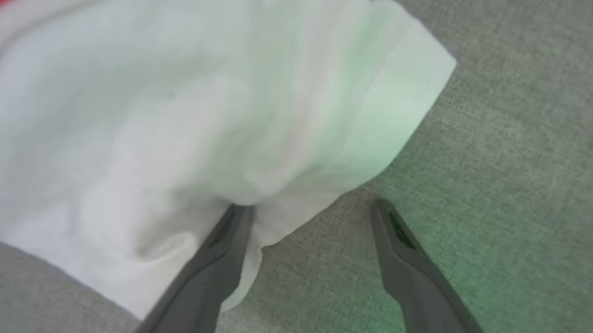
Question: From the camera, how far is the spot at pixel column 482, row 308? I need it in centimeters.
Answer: Roughly 11.4cm.

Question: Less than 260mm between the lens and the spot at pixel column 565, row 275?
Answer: yep

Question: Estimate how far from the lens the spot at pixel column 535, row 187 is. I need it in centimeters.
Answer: 11.0cm, roughly.

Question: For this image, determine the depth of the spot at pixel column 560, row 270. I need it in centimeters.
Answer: Roughly 11.2cm.

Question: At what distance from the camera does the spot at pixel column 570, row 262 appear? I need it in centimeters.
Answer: Close to 11.2cm.

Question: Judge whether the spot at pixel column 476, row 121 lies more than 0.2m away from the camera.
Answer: nope

